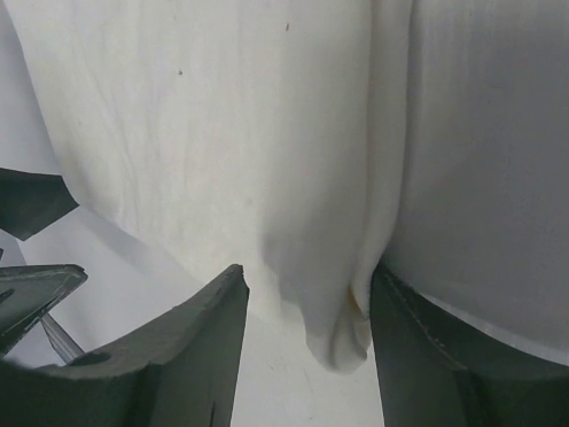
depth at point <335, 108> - 11.5 cm
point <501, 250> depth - 11.1 cm
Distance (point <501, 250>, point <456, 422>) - 6.4 cm
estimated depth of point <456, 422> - 5.9 cm
